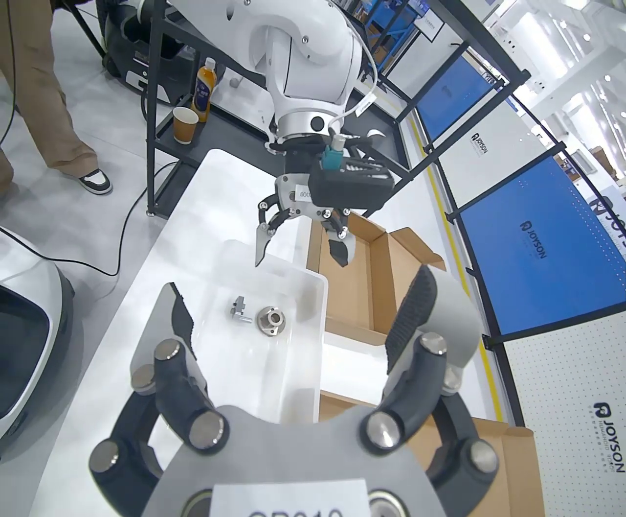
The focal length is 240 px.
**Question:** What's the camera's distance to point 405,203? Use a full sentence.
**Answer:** Judging by eye, point 405,203 is 2.0 meters from the camera.

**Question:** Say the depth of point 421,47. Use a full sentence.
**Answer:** From where the picture was taken, point 421,47 is about 2.4 meters away.

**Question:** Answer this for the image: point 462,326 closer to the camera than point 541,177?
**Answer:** yep

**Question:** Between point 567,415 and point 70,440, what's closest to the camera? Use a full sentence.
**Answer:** Out of point 567,415 and point 70,440, closest to the camera is point 70,440.

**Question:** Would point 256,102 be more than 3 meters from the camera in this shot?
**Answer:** nope

